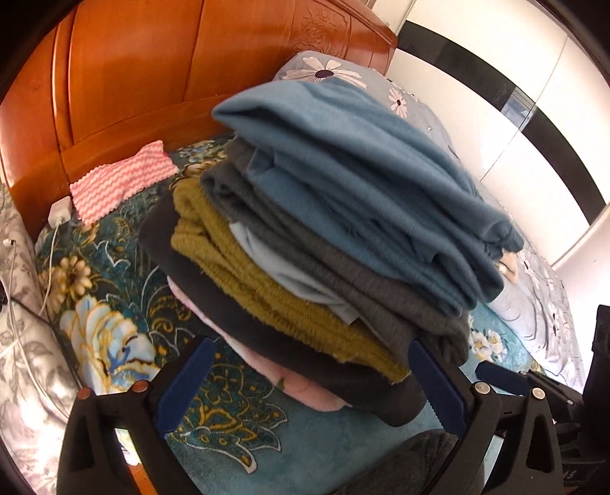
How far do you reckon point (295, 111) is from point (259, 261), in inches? 4.3 inches
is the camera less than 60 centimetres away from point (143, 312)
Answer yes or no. Yes
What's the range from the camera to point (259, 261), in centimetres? 17.2 centimetres
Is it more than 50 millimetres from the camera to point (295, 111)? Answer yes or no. Yes
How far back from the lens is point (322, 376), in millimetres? 211 millimetres
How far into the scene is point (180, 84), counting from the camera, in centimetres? 32.4 centimetres
